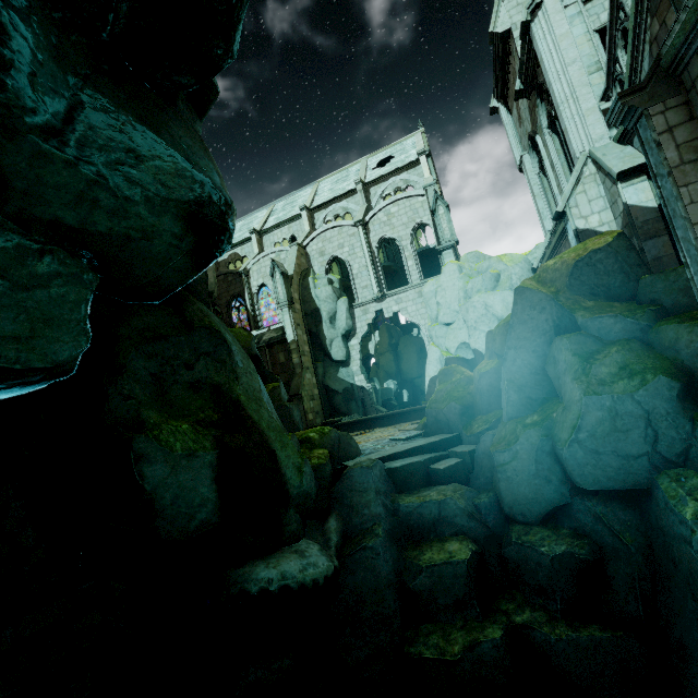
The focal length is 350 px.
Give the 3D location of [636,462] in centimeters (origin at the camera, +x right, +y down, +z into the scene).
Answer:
(519, 206, 630)

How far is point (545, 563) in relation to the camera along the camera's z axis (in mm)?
6660

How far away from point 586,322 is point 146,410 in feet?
29.7

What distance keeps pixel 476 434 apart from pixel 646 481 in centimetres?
409

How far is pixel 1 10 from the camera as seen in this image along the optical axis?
3891mm

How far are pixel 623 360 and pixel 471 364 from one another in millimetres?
12381

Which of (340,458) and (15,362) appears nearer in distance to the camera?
(15,362)

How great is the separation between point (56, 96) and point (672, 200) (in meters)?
9.41

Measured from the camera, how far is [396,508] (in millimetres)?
8312

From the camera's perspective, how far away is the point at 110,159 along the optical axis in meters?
5.07

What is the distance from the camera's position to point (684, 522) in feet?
17.5

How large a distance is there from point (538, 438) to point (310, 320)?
21836mm

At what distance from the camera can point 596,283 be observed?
8438 mm

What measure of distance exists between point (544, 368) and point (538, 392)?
61 cm

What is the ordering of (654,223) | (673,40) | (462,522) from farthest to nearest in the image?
(654,223), (462,522), (673,40)

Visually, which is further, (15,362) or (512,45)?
(512,45)

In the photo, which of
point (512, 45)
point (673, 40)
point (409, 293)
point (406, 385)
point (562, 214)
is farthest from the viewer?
point (406, 385)

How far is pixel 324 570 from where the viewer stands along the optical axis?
20.4ft

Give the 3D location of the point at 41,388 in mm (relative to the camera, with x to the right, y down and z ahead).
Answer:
(-5374, 697, 6109)

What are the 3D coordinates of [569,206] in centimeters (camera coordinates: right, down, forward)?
(675, -435, 1066)

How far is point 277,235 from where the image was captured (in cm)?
3534

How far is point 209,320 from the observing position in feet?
27.1

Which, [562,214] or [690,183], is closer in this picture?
[690,183]
